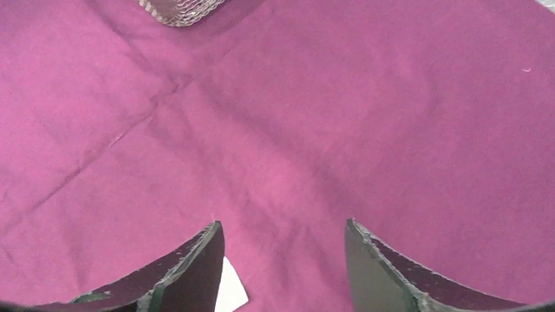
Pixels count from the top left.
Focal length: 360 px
For alignment with the purple cloth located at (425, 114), the direction of travel is right.
Ignoring sideways offset, the purple cloth is ahead of the fingertips along the gripper's pointing direction by 16 cm.
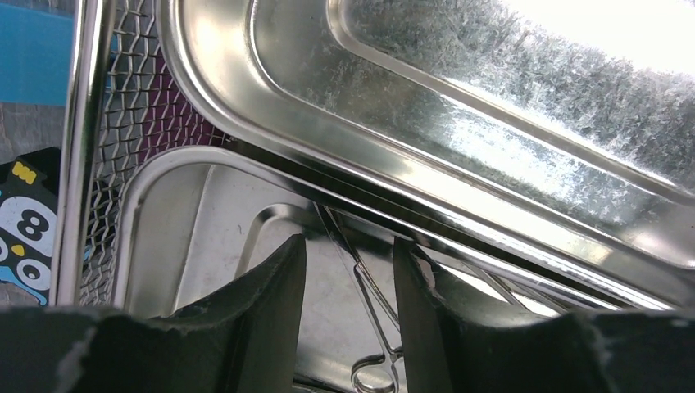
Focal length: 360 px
For alignment with the tray located at (474, 106), the direction of travel is right.
Ignoring sideways offset, the tray located at (474, 106) is ahead of the fingertips along the gripper's pointing direction by 3 cm.
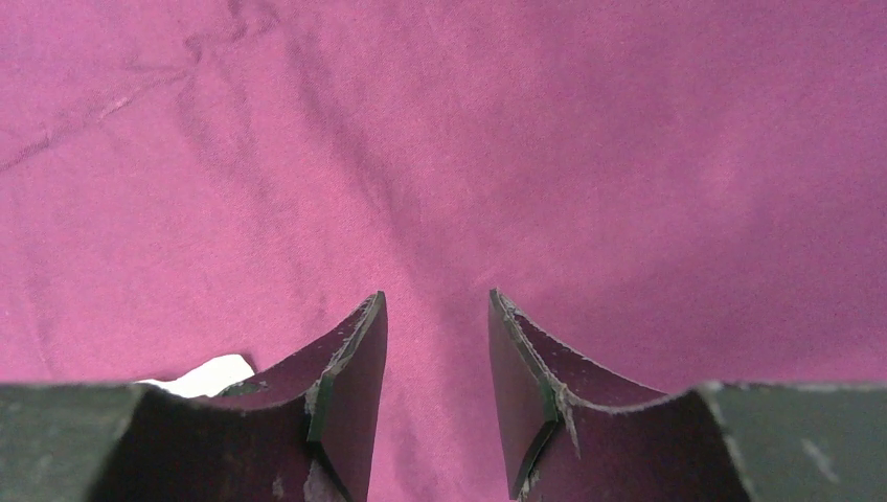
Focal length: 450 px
For alignment with the cloth located at (278, 156), the direction of travel is left.
Ignoring sideways offset, the cloth located at (278, 156) is ahead of the fingertips along the gripper's pointing direction by 8 cm.
